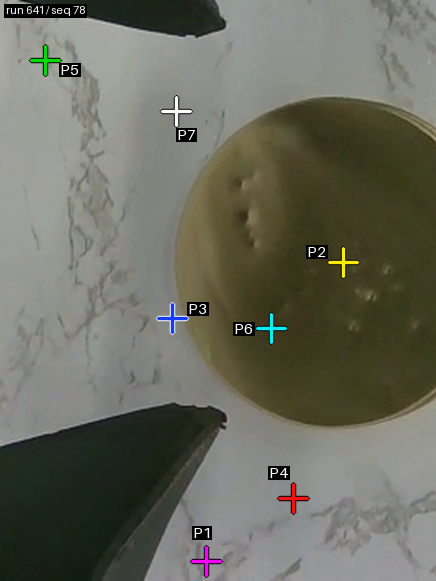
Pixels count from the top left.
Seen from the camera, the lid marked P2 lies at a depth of 0.159 meters.
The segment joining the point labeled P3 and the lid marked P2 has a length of 0.058 meters.
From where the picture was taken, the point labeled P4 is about 0.180 meters away.
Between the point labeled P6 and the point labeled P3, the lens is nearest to the point labeled P6.
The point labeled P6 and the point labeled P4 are 0.048 meters apart.
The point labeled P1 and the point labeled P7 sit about 0.129 meters from each other.
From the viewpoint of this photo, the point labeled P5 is 0.210 meters away.
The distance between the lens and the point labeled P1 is 0.193 meters.
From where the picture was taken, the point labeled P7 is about 0.190 meters away.
